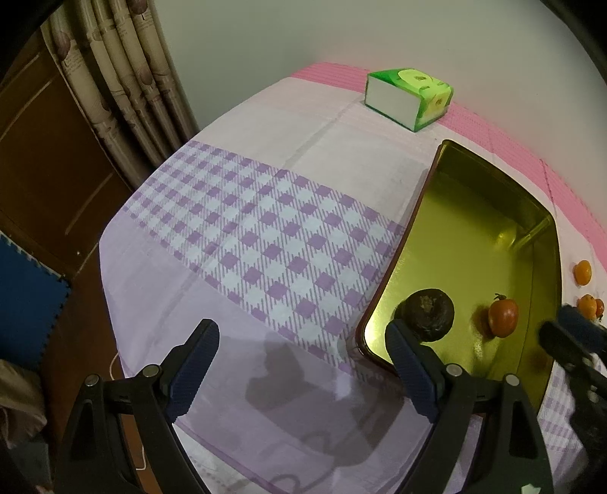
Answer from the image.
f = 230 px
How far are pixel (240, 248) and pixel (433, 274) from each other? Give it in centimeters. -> 17.1
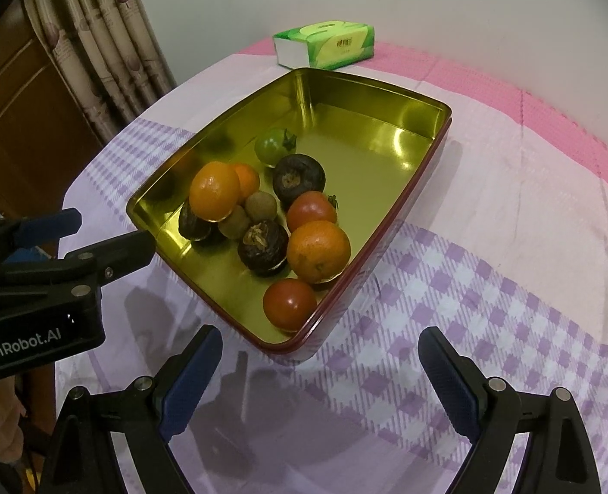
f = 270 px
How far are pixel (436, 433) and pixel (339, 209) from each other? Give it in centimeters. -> 17.1
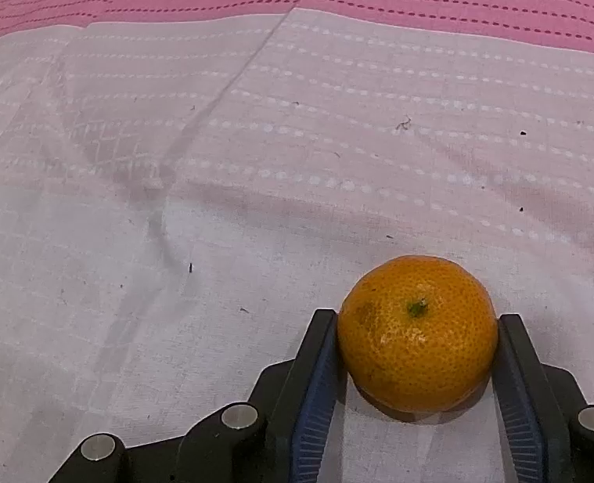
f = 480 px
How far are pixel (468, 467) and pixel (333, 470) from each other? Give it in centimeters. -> 3.2
